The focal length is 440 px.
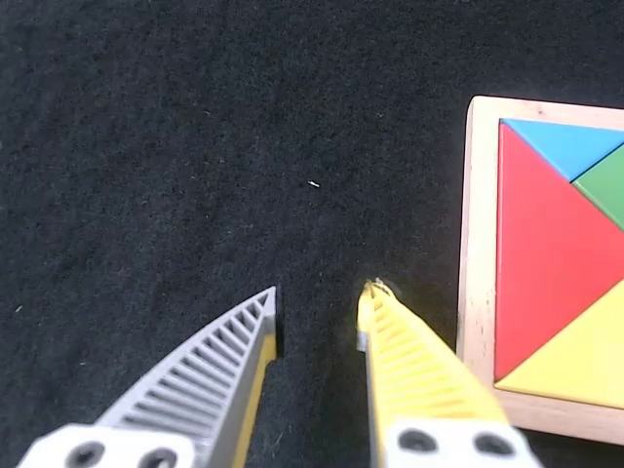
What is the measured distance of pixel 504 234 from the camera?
6.03 inches

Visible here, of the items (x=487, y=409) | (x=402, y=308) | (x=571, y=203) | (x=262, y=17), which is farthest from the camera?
(x=262, y=17)

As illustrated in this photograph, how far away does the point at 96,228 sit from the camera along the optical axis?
17.2 centimetres

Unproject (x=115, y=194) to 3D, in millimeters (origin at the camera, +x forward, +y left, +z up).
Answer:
(176, 74, 13)

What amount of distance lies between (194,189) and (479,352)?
0.118m

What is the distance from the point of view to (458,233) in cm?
16.1

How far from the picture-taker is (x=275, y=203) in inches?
6.70

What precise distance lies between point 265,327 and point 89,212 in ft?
0.327

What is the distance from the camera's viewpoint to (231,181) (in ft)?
0.573

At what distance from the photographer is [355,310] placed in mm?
154

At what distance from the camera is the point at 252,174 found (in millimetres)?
175

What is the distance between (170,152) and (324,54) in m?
0.078

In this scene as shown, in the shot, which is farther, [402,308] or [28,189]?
[28,189]

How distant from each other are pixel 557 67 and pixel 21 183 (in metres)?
0.223

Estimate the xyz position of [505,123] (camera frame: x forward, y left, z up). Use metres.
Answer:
(0.168, -0.077, 0.040)

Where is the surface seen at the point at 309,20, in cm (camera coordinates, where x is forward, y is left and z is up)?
(19.9, -0.4, 9.3)

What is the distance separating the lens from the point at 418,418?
8.5cm

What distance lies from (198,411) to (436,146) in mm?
132

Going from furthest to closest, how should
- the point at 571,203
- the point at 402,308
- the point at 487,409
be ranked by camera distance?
the point at 571,203 → the point at 402,308 → the point at 487,409

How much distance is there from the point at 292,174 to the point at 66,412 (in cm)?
11.5

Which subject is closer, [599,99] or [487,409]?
[487,409]

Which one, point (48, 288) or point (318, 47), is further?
point (318, 47)

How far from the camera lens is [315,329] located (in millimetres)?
153
